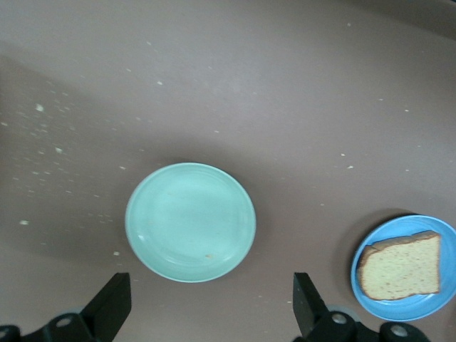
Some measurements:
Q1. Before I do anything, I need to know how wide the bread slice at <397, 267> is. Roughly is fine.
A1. ~14 cm

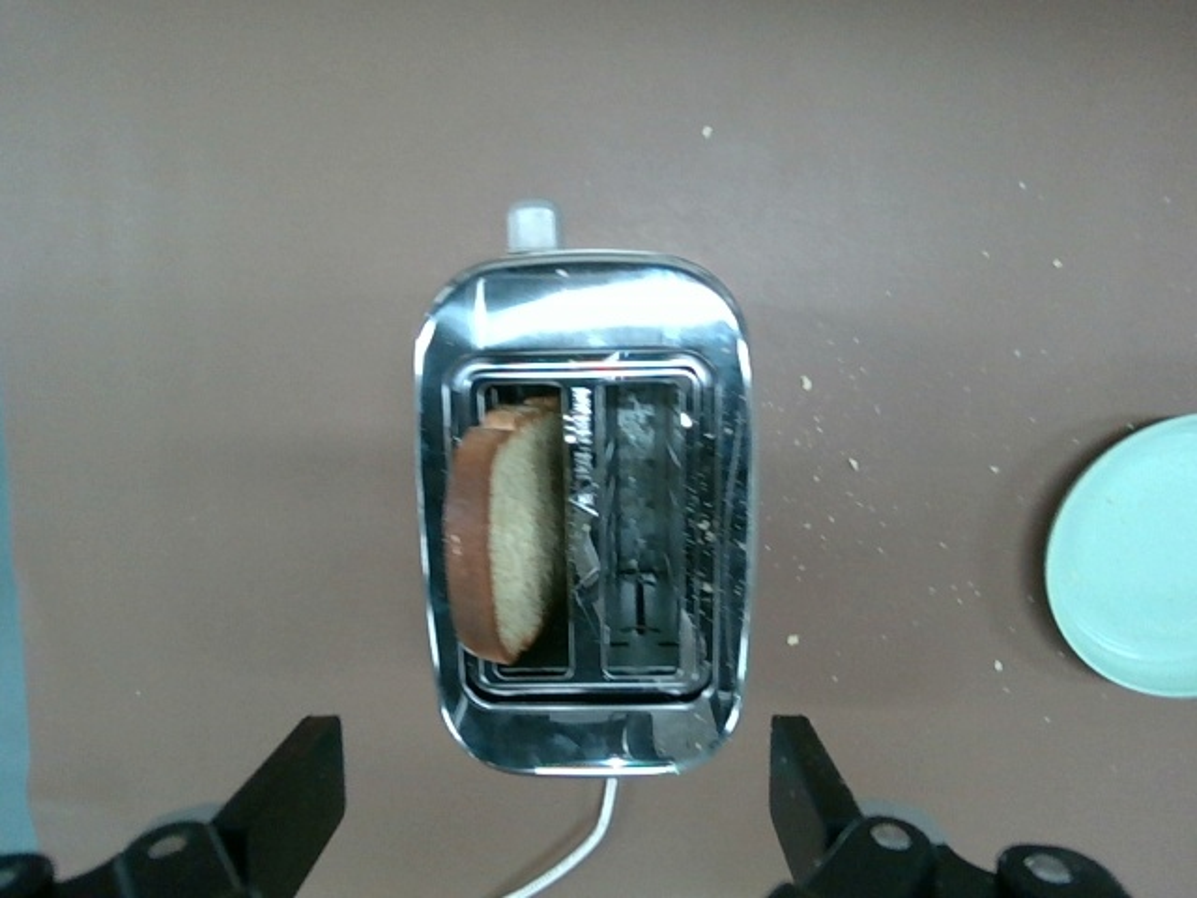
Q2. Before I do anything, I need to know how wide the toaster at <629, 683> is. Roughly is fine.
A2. ~15 cm

